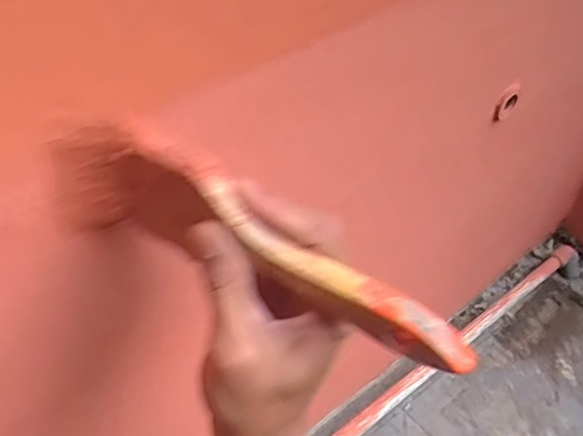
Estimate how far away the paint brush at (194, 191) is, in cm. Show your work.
Edge pixels: (61, 185), (476, 355)
Physical span across the line of sight ≈ 19.3 cm
Span in pixels = √((476 - 61)² + (355 - 185)²) = 448 px
Focal length ≈ 620 px
Distance from the camera = focal length · physical span / span in pixels = 620 · 19.3 / 448 = 26.7 cm
